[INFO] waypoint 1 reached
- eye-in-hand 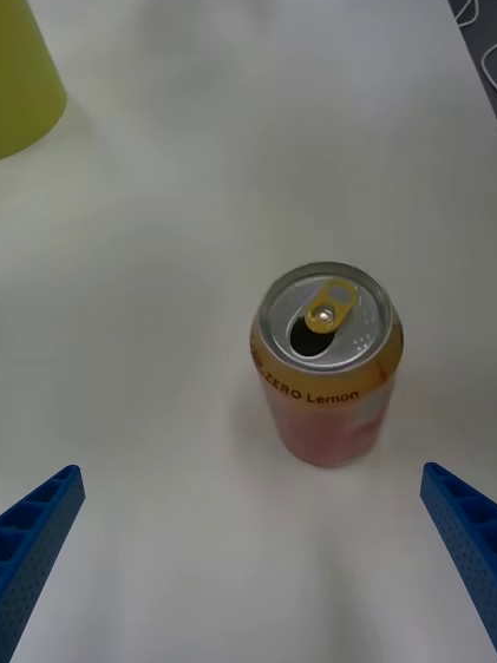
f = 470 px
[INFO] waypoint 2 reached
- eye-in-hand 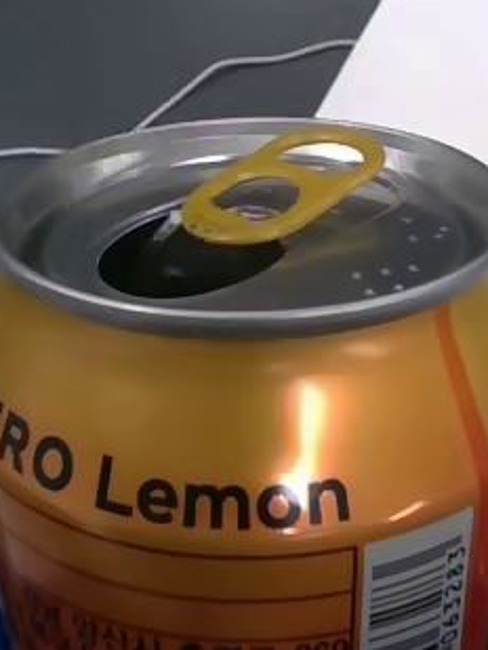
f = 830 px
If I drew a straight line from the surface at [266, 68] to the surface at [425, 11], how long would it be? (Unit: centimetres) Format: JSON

{"estimate_cm": 82.2}

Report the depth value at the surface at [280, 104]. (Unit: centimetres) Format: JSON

{"estimate_cm": 128.8}

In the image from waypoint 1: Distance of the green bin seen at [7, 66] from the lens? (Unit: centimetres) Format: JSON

{"estimate_cm": 45.4}

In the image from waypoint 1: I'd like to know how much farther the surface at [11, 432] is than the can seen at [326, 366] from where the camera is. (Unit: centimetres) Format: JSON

{"estimate_cm": 14.8}

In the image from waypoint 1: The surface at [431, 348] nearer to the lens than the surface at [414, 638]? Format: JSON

{"estimate": false}

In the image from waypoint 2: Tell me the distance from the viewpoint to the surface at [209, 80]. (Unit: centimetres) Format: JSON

{"estimate_cm": 130.9}

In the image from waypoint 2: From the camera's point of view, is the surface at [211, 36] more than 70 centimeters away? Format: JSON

{"estimate": true}

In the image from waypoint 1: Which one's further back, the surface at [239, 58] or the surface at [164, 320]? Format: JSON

{"estimate": "surface at [239, 58]"}

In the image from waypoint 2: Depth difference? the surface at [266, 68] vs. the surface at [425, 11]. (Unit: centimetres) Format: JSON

{"estimate_cm": 79.0}

